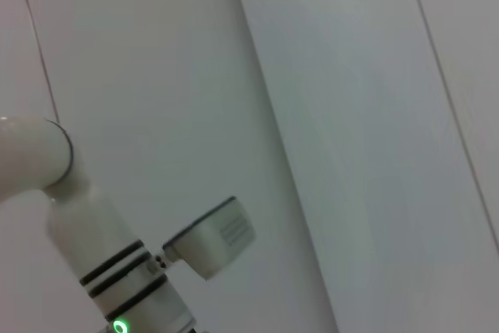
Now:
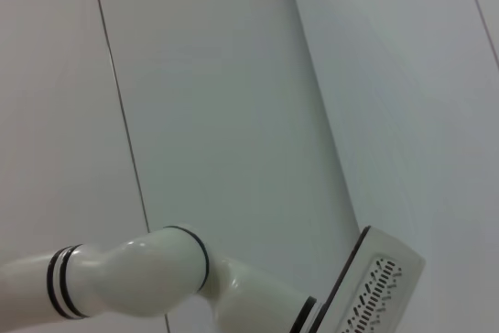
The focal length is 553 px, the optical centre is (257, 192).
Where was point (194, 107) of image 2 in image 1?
[123, 76]
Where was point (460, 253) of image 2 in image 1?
[392, 218]
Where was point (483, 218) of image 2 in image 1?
[413, 183]
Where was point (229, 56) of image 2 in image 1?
[158, 21]
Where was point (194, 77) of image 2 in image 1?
[122, 43]
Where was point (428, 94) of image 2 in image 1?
[359, 60]
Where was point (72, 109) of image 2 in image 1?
out of view
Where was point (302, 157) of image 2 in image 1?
[239, 125]
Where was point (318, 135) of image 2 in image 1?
[254, 102]
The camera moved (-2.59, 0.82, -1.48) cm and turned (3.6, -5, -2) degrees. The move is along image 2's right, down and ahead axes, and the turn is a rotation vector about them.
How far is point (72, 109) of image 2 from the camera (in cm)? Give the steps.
Match in image 1: out of view, so can't triangulate
Estimated depth ~ 96.6 cm
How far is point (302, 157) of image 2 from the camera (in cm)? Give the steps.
Match in image 1: (239, 125)
Lens distortion: small
With the camera's turn undone = (239, 125) rotated by (-3.6, 5, 2) degrees = (289, 160)
Shift in x = 289 - 302 = -13 px
Pixels from centre = 289 - 257 = 32 px
Depth = (focal length * move right - pixels from centre * move ahead) / shift = (553 * (-2.59) - 32 * (-1.48)) / (-13) = (-1432.27 - (-47.36)) / (-13) = -1384.91 / (-13) = 106.5 cm
